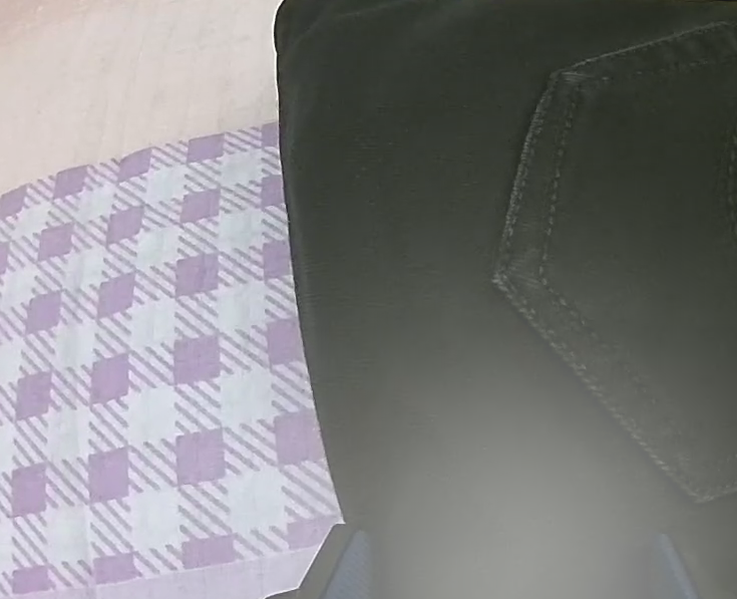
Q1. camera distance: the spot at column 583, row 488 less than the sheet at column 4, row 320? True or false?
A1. True.

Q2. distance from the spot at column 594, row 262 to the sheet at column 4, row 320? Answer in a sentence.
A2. The distance from the spot at column 594, row 262 to the sheet at column 4, row 320 is 16.9 cm.

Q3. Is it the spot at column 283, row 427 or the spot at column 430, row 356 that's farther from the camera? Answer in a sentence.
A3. As for the spot at column 283, row 427 and the spot at column 430, row 356, the farther away is the spot at column 283, row 427.

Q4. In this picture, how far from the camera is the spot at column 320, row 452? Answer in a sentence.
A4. The spot at column 320, row 452 is at a depth of 14.3 cm.

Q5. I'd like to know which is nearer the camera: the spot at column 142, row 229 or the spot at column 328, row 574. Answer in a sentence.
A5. Of the spot at column 142, row 229 and the spot at column 328, row 574, the shallower in depth is the spot at column 328, row 574.

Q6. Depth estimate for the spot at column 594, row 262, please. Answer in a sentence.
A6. The spot at column 594, row 262 is at a depth of 11.6 cm.

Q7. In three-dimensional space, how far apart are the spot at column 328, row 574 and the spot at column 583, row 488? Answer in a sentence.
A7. From the spot at column 328, row 574 to the spot at column 583, row 488 it is 4.9 cm.

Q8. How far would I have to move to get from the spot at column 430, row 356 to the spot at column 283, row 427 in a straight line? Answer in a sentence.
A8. Between the spot at column 430, row 356 and the spot at column 283, row 427, the distance is 4.8 cm.

